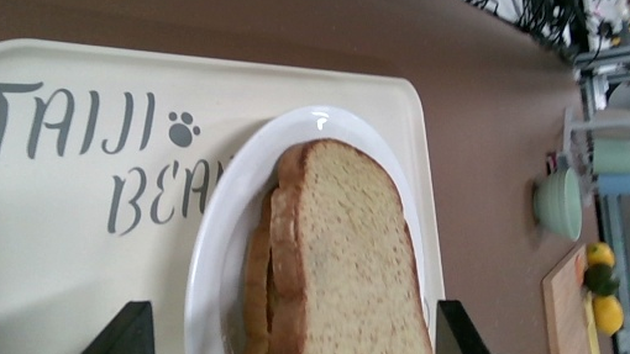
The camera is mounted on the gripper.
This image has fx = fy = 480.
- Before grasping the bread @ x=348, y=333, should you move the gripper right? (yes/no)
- Yes.
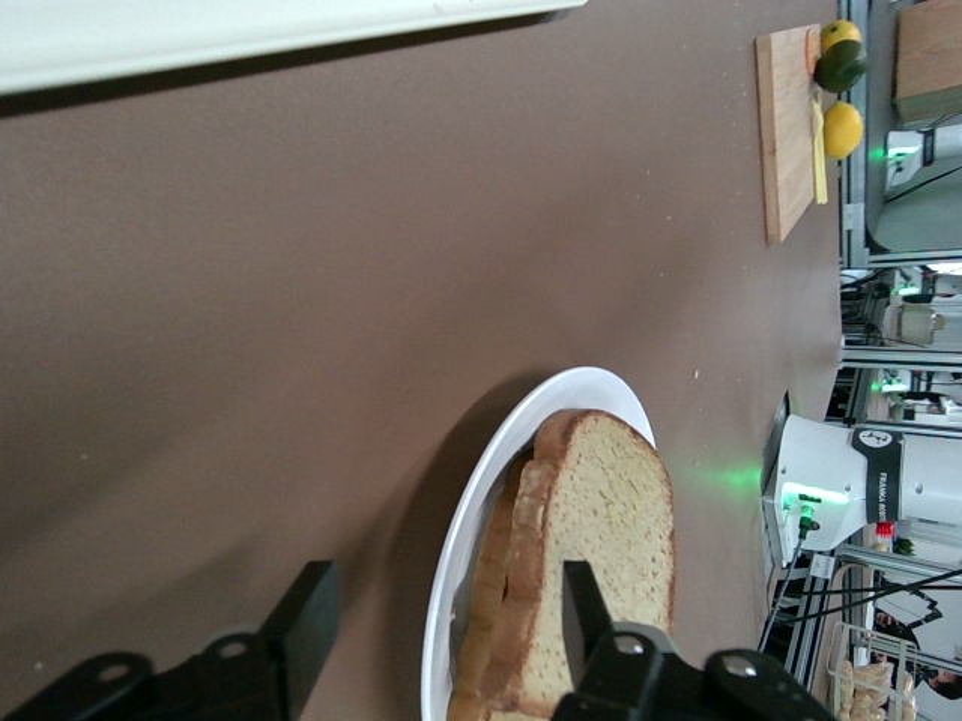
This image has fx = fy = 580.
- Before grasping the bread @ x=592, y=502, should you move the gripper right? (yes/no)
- Yes.
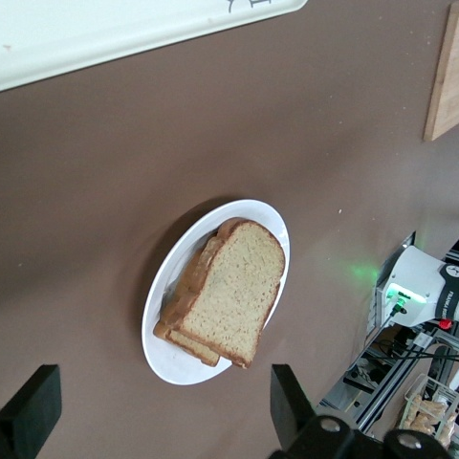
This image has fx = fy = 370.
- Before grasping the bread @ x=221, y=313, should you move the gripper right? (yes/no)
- Yes.
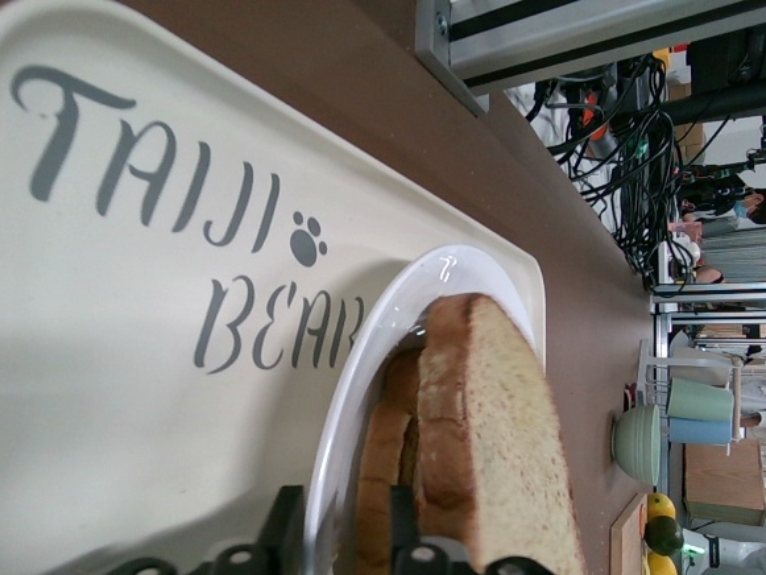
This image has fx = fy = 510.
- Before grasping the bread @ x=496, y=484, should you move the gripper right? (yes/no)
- Yes.
